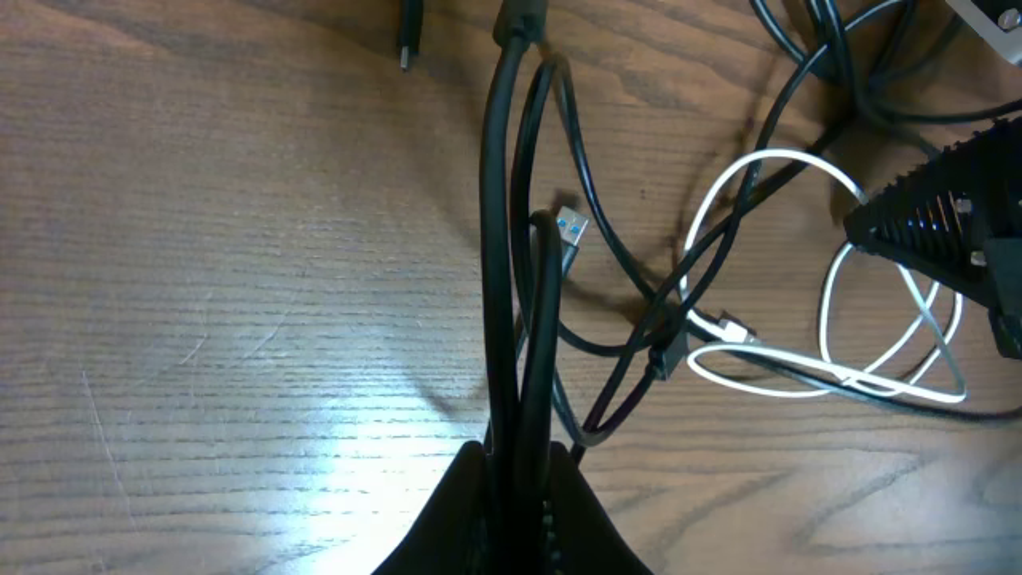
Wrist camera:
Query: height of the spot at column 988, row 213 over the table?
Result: 7.5 cm
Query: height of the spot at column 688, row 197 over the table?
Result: 0.0 cm
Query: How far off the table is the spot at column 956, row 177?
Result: 6.3 cm
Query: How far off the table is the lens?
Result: 20.4 cm
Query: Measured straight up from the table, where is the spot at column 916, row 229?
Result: 4.6 cm
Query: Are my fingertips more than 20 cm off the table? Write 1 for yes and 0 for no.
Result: 0
